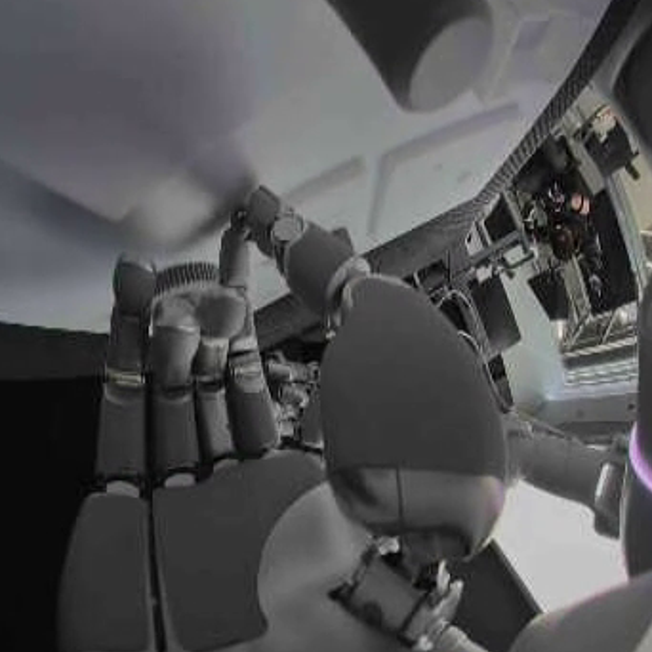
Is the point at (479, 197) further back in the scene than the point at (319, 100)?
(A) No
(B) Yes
B
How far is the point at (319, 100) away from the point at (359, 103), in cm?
2.0 cm
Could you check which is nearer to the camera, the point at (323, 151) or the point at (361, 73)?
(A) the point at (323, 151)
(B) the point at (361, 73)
B
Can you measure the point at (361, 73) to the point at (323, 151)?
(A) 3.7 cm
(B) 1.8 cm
A
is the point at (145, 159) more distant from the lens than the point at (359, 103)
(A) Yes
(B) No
B
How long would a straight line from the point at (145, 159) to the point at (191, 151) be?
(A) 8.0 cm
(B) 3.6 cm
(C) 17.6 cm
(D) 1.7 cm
D
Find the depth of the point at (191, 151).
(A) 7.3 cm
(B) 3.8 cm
A
